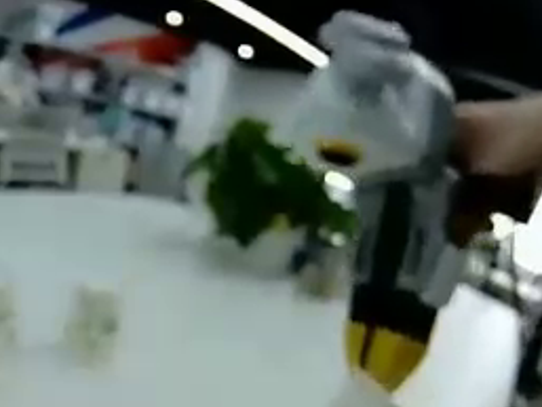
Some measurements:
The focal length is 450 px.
Please report the distance between the lens and the potted plant @ (x=262, y=186). Around 83.3 centimetres.
What's the distance to the surface at (x=72, y=239) from the camera position? Around 77.9 centimetres.
Please compare the surface at (x=55, y=199) and the surface at (x=192, y=315) and say which is nearer to the camera. The surface at (x=192, y=315).
